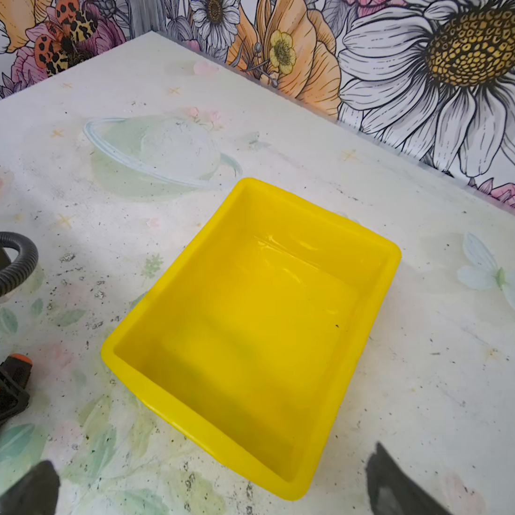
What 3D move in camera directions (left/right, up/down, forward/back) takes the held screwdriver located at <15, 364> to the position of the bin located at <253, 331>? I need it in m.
Right: 0.235 metres, up: 0.027 metres, forward: 0.033 metres.

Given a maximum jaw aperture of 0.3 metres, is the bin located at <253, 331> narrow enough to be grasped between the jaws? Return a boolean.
True

